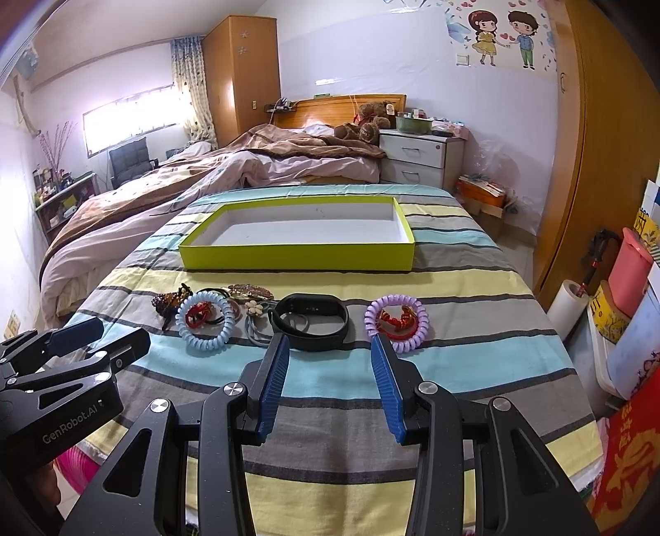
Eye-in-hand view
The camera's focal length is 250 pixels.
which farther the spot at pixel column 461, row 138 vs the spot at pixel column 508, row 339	spot at pixel column 461, row 138
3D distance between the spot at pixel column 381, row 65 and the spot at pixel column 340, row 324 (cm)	208
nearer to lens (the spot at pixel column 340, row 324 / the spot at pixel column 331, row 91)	spot at pixel column 340, row 324
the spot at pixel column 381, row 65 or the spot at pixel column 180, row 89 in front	spot at pixel column 381, row 65
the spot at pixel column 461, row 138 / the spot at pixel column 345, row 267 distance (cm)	148
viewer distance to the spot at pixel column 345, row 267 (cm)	27
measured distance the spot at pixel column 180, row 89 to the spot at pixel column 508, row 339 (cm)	330
